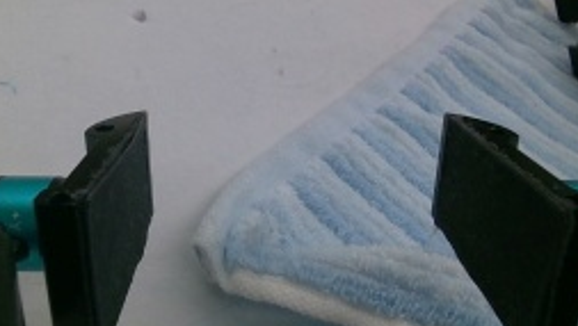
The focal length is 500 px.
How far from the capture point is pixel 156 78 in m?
0.173

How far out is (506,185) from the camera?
8.2 centimetres

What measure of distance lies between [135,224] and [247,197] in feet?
0.216

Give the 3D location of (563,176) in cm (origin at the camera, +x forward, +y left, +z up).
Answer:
(20.9, -10.9, -0.5)

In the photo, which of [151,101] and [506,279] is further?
[151,101]

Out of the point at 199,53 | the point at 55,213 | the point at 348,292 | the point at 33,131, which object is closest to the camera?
the point at 55,213

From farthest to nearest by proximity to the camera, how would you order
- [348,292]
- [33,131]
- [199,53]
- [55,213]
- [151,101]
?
[199,53] > [151,101] > [33,131] > [348,292] > [55,213]

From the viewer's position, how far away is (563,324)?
0.073 meters

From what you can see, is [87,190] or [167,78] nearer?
[87,190]

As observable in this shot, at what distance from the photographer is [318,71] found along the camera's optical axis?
20.2 centimetres

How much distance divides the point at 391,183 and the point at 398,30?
0.310ft

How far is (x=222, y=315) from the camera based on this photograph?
133 millimetres

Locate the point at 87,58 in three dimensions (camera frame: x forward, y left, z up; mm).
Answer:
(169, 72, 37)

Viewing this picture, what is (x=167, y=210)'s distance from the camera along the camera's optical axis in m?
0.145

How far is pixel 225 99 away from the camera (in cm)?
17.7

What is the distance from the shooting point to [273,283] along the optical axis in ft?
0.386

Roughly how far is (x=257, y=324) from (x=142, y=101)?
0.082 m

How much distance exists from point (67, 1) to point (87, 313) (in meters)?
0.154

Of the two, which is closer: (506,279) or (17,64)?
(506,279)

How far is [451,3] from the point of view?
0.874ft

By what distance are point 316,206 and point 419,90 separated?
0.282ft

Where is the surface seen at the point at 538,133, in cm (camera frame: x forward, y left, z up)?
(22.1, -10.6, 1.3)
